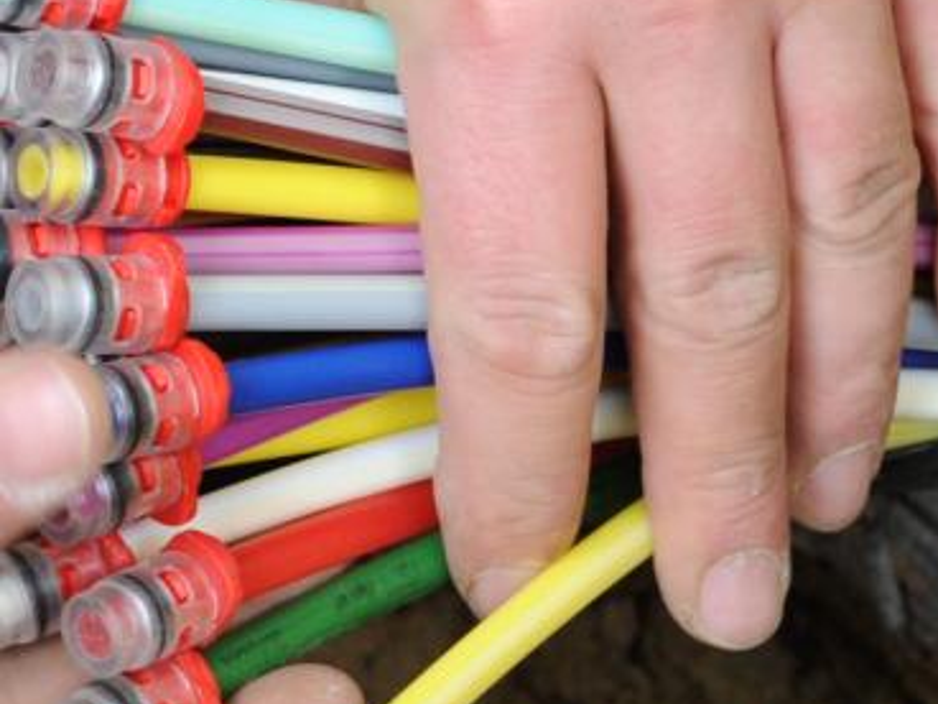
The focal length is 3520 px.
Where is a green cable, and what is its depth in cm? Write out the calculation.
Position in the image: (375, 590)
Edge pixels: (212, 667), (635, 473)
Size in pixels = √((635 − 212)² + (667 − 473)²) = 465 px
Real size ≈ 5.9 cm
Distance from the camera = focal length × real size / size in pixels = 3520 × 5.9 / 465 = 44.7 cm
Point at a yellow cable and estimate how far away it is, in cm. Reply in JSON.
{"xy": [533, 623], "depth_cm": 42.0}
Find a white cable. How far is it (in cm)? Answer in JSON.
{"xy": [607, 424], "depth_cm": 44.3}
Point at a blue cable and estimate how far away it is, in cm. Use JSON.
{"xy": [414, 366], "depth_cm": 43.4}
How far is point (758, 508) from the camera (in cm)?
42.3
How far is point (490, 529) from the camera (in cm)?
42.3
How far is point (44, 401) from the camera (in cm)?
38.3
